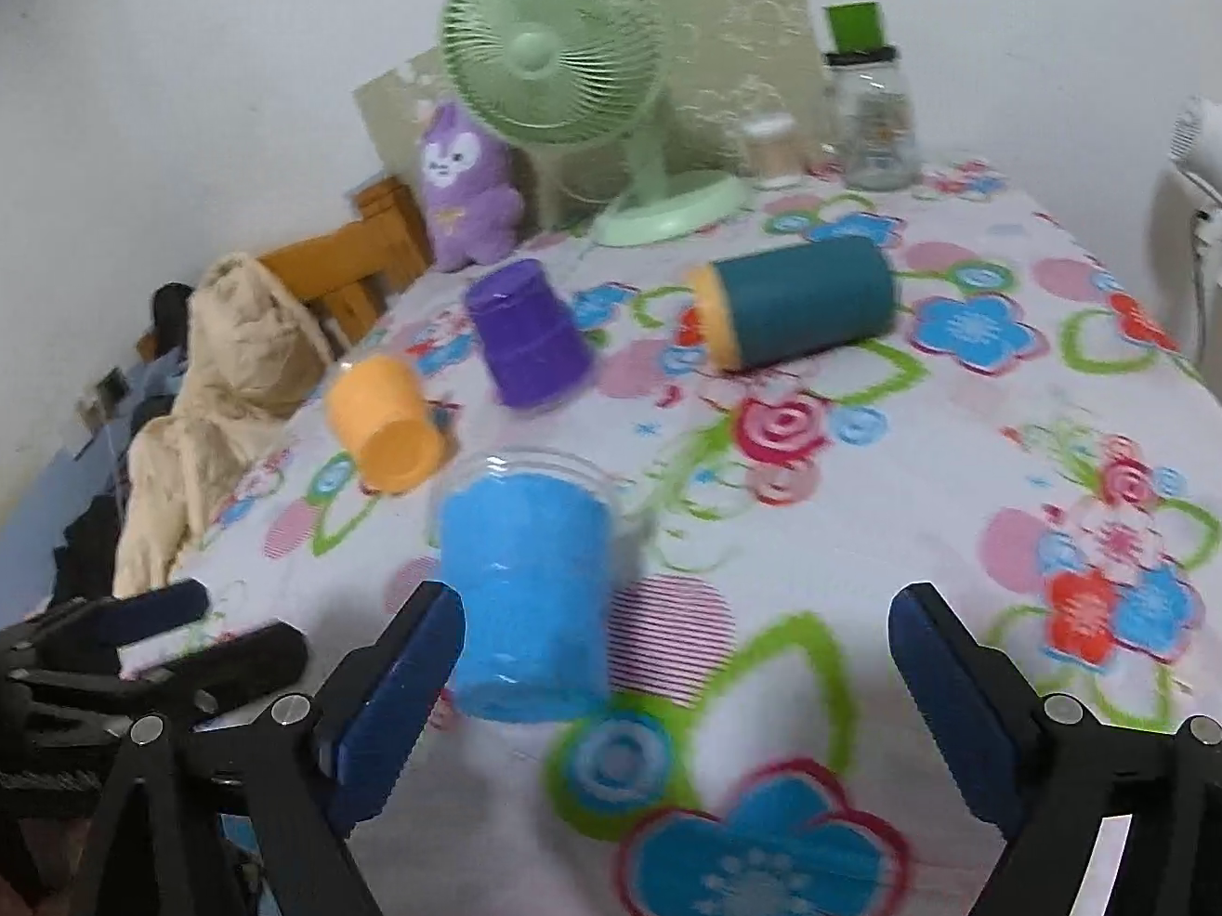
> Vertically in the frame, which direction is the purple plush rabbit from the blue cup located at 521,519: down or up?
up
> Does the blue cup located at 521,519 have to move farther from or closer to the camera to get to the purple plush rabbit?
farther
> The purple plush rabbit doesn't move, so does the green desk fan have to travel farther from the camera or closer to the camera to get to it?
farther
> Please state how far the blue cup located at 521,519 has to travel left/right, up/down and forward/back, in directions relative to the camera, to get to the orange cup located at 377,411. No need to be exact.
left 124 millimeters, up 41 millimeters and forward 123 millimeters
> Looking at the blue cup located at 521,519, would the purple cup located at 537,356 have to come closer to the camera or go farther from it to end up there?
closer
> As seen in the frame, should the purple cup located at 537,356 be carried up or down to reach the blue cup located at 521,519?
down
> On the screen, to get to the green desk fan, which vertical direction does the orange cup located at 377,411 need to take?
up
